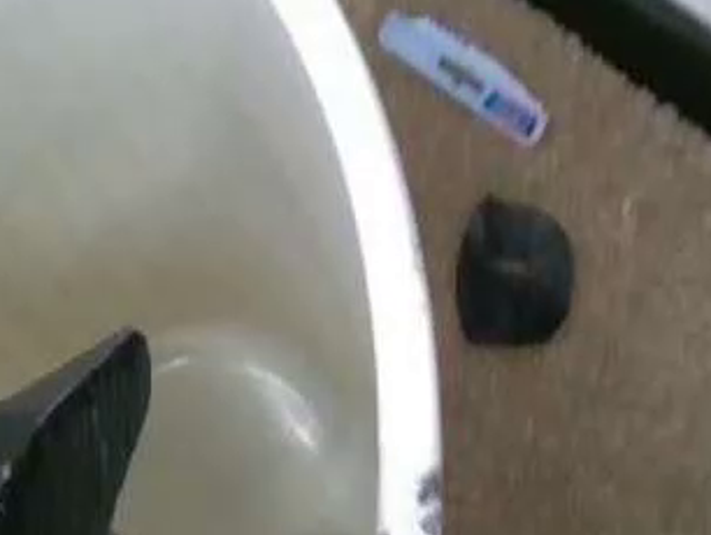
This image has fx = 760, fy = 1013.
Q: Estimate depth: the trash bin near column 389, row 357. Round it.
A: 13 cm
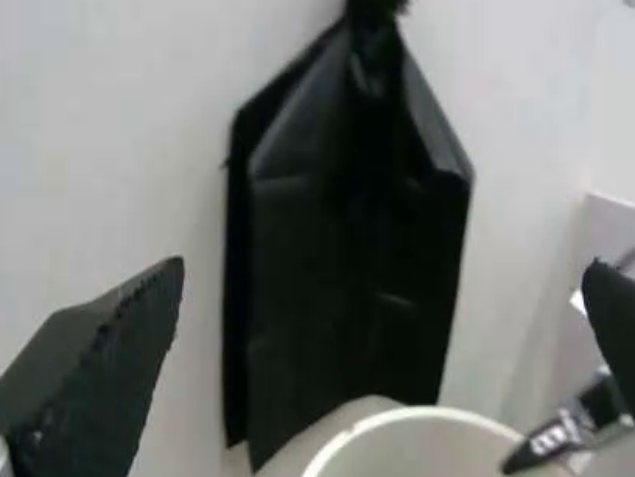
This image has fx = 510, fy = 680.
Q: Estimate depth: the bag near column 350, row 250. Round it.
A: 58 cm
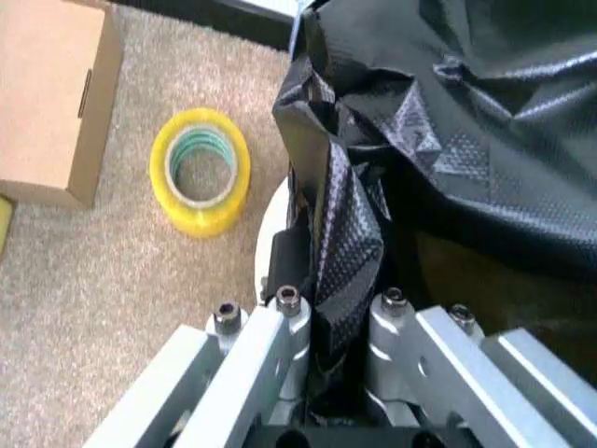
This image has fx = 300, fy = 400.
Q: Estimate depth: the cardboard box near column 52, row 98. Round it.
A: 34 cm
